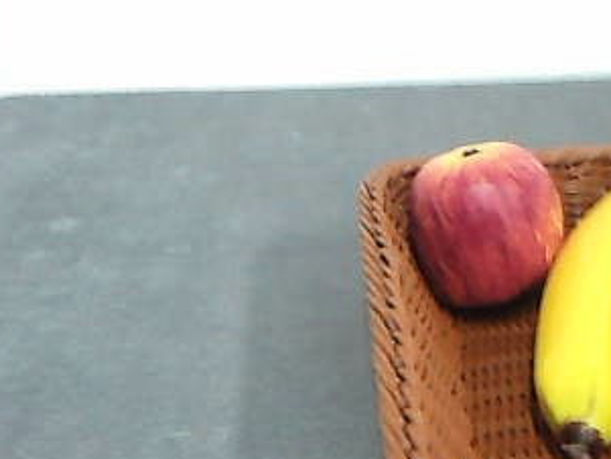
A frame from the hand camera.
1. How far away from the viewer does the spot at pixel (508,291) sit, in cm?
approximately 40.3 cm
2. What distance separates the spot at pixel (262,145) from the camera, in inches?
approximately 25.4 in
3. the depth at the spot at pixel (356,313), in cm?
approximately 45.6 cm
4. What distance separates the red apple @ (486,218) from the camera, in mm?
approximately 390 mm
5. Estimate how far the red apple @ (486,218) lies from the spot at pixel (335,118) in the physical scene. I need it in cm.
approximately 30.9 cm
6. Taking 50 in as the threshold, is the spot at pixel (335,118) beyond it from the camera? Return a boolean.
false
